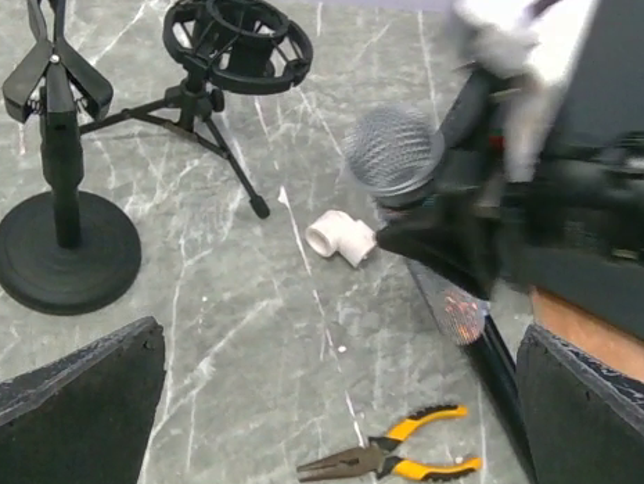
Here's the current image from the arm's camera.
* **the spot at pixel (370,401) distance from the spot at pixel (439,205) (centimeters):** 28.4
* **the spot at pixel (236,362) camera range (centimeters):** 50.0
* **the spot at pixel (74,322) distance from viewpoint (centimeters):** 47.8
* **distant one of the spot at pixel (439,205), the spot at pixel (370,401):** spot at pixel (370,401)
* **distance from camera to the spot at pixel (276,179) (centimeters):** 60.8
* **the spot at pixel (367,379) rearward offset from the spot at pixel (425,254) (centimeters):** 18.9
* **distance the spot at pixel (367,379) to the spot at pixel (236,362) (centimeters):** 11.7
